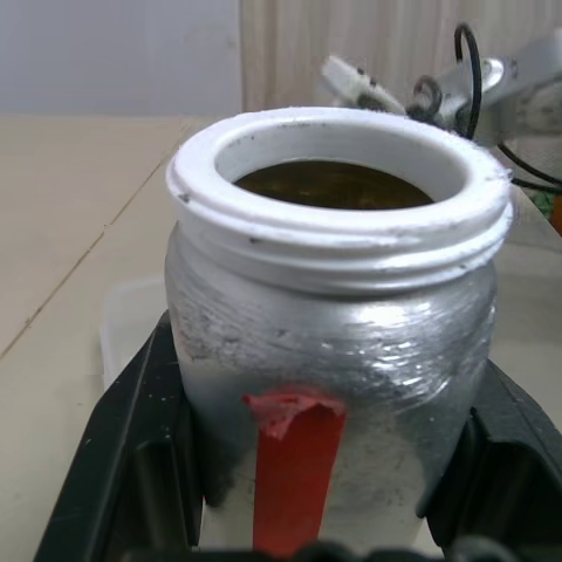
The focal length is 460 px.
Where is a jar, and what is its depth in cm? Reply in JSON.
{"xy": [364, 307], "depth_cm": 5.3}
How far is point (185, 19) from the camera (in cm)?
84.2
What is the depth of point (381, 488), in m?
0.062
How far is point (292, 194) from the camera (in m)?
0.071
